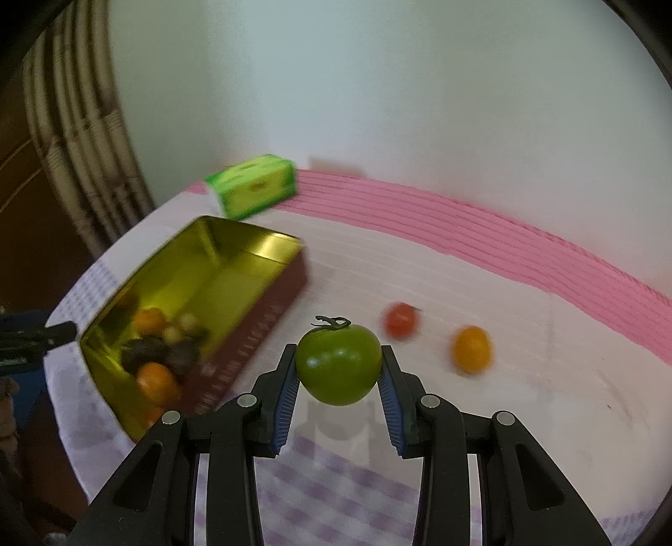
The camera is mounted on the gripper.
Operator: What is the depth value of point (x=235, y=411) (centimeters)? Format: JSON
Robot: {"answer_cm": 7.0}
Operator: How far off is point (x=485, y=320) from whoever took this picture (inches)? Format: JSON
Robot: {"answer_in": 8.9}
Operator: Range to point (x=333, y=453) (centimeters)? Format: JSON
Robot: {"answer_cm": 15.8}
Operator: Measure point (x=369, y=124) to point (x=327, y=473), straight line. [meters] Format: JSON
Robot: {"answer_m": 0.462}
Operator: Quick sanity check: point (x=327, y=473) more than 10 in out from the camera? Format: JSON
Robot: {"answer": false}
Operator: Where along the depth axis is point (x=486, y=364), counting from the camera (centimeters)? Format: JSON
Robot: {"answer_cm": 17.6}
